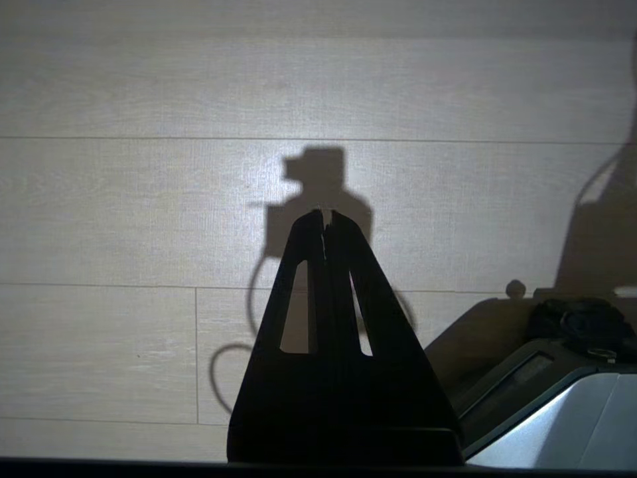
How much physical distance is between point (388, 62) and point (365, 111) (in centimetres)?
6.5

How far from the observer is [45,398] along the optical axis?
0.569 meters

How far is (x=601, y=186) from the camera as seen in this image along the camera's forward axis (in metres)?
0.576

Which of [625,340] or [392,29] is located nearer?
[625,340]

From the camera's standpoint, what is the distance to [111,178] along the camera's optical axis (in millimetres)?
544

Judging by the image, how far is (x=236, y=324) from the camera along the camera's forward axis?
569mm

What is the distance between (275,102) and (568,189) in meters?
0.387

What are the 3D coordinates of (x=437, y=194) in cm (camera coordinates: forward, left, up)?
(56.7, -15.0, 5.6)

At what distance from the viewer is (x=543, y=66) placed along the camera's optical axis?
0.556m

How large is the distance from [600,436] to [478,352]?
0.239 metres

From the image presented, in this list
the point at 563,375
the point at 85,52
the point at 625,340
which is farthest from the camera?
the point at 85,52

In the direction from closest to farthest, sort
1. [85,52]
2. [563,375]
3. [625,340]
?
[563,375] → [625,340] → [85,52]

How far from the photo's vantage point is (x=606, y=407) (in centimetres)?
34.7

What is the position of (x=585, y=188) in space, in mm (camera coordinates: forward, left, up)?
(575, -337, 63)

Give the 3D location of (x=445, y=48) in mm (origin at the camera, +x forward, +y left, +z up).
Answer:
(548, -155, 233)

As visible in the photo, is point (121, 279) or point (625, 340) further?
point (121, 279)

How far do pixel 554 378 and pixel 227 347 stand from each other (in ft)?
1.236

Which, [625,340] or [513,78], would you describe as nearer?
[625,340]

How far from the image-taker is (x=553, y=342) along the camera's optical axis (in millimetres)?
408

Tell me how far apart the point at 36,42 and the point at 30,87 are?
55mm

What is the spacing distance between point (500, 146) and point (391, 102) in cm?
14.8

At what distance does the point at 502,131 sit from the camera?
0.562 m

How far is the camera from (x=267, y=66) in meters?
0.540
